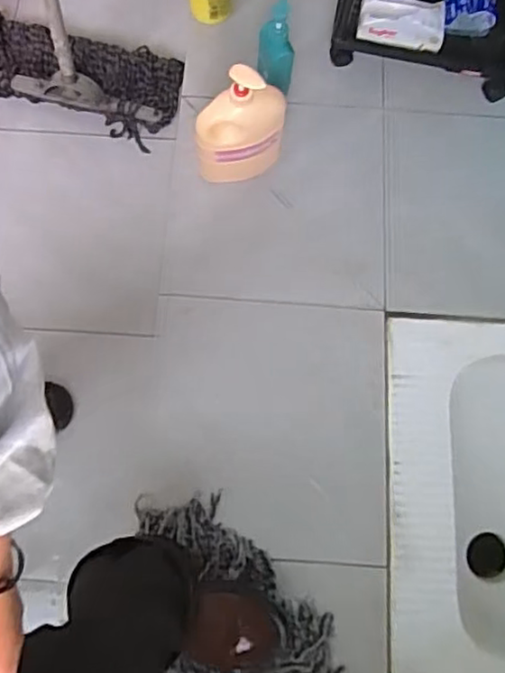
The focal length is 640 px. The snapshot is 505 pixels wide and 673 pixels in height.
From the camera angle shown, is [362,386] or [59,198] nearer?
[362,386]

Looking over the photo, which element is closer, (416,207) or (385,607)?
(385,607)

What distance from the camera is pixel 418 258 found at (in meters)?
1.144

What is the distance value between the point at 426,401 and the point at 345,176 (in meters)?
0.422

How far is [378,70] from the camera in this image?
1154mm

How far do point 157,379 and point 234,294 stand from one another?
19.4cm

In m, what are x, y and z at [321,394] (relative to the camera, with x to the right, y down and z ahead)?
(0.115, 0.083, 1.102)

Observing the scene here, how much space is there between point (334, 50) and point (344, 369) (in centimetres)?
59.2

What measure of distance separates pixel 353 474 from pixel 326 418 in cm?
9.3

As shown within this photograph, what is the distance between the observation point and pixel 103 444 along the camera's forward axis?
109.8cm

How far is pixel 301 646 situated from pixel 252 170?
0.731 meters

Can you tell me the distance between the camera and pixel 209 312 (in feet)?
3.677

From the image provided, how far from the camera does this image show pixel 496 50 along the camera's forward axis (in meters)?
1.098

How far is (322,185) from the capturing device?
3.777 feet

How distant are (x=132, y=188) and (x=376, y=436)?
63.5 centimetres

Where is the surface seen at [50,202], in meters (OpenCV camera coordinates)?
(-0.406, -0.278, 1.246)

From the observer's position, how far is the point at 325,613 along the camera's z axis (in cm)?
103.3

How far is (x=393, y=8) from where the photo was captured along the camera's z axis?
1090 mm

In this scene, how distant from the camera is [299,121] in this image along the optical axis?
1162 millimetres

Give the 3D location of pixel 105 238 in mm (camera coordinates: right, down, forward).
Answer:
(-284, -199, 1214)
